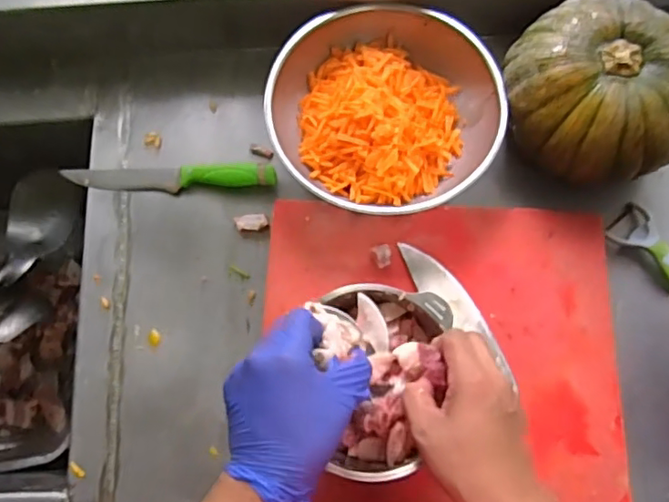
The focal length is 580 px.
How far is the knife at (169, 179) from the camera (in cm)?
73.0
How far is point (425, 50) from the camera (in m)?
0.675
